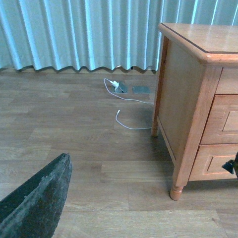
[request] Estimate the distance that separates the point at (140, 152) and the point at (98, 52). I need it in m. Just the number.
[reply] 1.057
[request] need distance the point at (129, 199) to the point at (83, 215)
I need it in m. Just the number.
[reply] 0.162
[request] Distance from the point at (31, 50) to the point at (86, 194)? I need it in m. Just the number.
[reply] 1.316
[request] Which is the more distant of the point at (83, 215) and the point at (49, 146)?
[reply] point at (49, 146)
